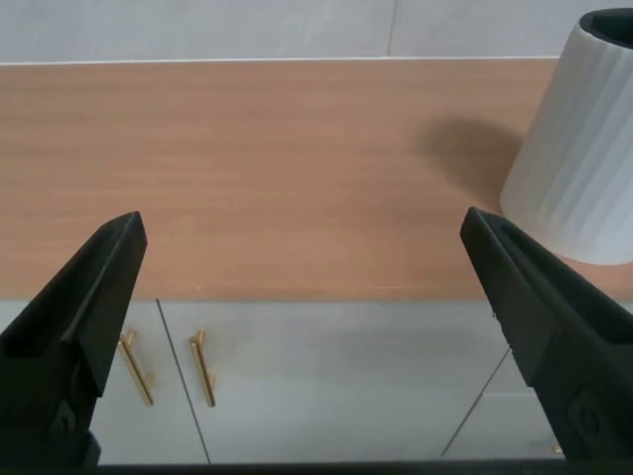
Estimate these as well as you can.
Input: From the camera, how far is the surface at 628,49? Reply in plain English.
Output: The depth of the surface at 628,49 is 33.3 centimetres.
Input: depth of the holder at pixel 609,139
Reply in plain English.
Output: The range from the camera to the holder at pixel 609,139 is 36.8 centimetres.
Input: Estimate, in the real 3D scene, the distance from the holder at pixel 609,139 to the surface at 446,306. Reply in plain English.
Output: A straight line from the holder at pixel 609,139 to the surface at 446,306 would be 19.4 centimetres long.
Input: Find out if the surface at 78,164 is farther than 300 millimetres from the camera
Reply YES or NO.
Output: YES.
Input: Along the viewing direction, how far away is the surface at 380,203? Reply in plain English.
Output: From the lens, the surface at 380,203 is about 52.0 centimetres away.
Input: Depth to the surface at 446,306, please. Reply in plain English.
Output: The z-distance from the camera to the surface at 446,306 is 42.9 centimetres.
